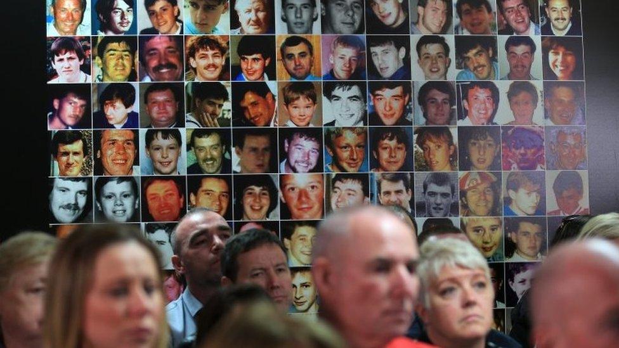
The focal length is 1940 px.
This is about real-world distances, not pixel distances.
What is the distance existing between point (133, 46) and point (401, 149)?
1.63 meters

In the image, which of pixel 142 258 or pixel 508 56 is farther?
pixel 508 56

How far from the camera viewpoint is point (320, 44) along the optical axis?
10906 mm

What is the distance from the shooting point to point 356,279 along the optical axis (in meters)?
5.39

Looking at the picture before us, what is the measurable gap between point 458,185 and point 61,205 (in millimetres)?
2275

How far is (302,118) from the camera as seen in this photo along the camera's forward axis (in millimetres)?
10844

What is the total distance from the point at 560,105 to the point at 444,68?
0.75 meters

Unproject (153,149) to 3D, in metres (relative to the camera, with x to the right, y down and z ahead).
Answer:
(-0.86, -0.14, 10.66)

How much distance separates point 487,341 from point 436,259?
0.93 metres

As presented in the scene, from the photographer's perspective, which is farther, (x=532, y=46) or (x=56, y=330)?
(x=532, y=46)

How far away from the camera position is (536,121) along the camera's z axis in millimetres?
11234

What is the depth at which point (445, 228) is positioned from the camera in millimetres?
8914

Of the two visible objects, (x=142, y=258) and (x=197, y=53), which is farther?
(x=197, y=53)

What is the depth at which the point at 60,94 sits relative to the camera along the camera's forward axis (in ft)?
34.6

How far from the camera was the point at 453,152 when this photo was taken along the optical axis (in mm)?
11109

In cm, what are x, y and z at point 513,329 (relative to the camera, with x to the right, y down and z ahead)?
(95, 73, 909)

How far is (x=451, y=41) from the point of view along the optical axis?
36.5ft

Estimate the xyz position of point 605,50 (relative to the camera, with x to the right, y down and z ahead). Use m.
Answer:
(1.75, -0.73, 11.51)

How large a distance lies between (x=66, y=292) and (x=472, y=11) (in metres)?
6.37

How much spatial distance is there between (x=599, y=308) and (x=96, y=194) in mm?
6790

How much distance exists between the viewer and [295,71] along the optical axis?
428 inches
